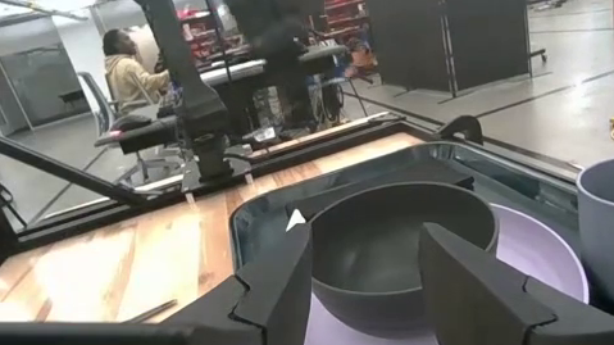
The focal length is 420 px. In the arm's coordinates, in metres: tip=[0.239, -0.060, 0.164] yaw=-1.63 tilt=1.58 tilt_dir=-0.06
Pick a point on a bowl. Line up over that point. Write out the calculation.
Bowl: at (395, 254)
Spot straight below the gripper: below the picture
Offset right in the picture: about 0.022 m
Offset up in the picture: about 0.220 m
Picture right, in the arm's axes = (cos(yaw), sin(yaw)) = (cos(-1.63), sin(-1.63)) = (-0.059, -0.998)
Picture up, in the arm's axes = (-sin(yaw), cos(yaw)) = (0.998, -0.059)
Move = offset right * picture right + offset up * picture up = 0.022 * (-0.059, -0.998) + 0.220 * (0.998, -0.059) = (0.218, -0.035) m
Goal = tip + move = (0.239, -0.060) + (0.218, -0.035) = (0.457, -0.095) m
Distance to move = sqrt(0.218^2 + (-0.035)^2) = 0.221 m
Lined up before moving (within 0.02 m)? 0.221 >= 0.02, so no
